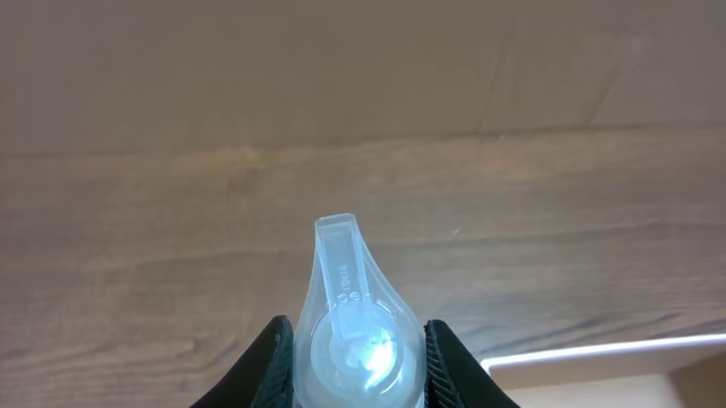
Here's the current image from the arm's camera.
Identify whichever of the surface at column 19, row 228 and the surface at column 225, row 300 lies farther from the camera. The surface at column 19, row 228 is further away.
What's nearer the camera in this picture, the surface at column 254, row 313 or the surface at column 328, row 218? The surface at column 254, row 313 is nearer.
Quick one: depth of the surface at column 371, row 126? The surface at column 371, row 126 sits about 456 mm away.
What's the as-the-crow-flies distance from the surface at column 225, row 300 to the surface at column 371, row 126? About 258 mm.
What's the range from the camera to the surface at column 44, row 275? Its depth is about 367 mm.
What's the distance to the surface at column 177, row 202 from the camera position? Maybe 423 mm.
